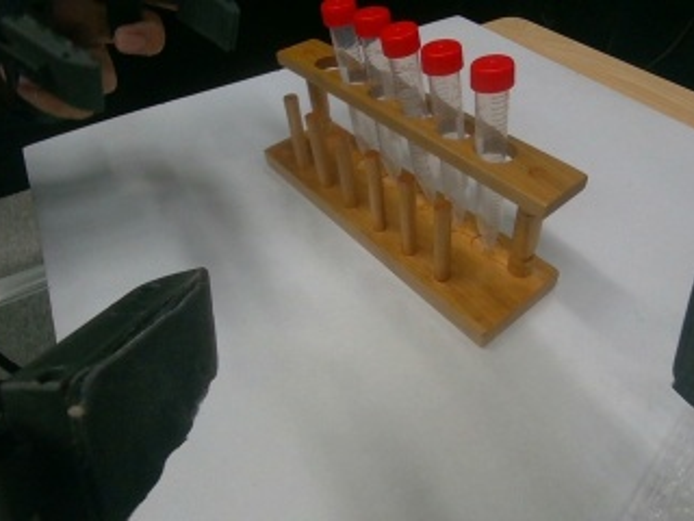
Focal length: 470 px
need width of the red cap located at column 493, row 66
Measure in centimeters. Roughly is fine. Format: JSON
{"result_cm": 2}
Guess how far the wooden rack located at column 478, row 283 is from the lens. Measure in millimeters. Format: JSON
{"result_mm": 278}
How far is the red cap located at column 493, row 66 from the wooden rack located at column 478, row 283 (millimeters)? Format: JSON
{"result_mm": 120}
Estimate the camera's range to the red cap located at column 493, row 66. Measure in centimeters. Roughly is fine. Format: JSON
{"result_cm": 22}
